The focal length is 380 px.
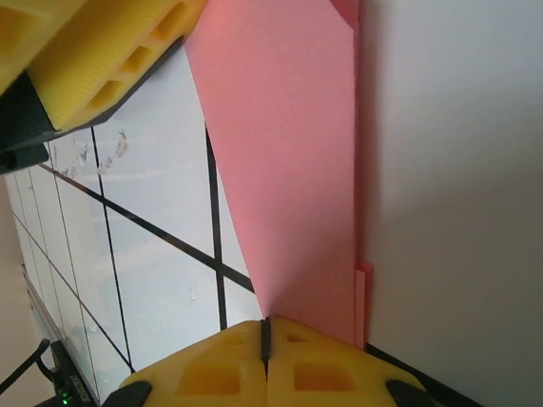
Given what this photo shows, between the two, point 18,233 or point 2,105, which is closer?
point 2,105

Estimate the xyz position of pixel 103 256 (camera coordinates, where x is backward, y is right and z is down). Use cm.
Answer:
(-20.5, -9.3, 2.9)

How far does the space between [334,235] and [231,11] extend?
49mm

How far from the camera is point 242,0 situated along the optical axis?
0.072 m

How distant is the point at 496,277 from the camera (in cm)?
5.4

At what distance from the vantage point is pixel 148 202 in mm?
141

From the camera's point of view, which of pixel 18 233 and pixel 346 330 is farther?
pixel 18 233

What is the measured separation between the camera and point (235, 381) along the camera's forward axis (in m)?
0.070

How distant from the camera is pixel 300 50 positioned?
6.6cm

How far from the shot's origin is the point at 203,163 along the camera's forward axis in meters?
0.106

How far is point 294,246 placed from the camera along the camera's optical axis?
80 mm

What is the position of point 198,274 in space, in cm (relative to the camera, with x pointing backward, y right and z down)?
(-12.3, -2.4, 2.3)

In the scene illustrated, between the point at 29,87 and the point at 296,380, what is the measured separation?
8.3 cm

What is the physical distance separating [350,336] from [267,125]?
0.046 meters

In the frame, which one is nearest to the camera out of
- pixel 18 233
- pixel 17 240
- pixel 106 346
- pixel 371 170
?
pixel 371 170

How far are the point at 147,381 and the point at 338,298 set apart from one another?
3.8cm

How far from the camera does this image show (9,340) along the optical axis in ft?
1.902

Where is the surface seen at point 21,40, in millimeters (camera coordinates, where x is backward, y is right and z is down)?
(-49, -34, -22)

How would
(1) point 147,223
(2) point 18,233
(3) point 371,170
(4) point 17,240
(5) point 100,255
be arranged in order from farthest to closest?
(4) point 17,240 > (2) point 18,233 > (5) point 100,255 > (1) point 147,223 > (3) point 371,170

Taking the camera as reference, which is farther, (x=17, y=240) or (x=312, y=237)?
(x=17, y=240)

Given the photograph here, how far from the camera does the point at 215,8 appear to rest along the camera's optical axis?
0.261ft

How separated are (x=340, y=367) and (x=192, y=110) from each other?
75mm
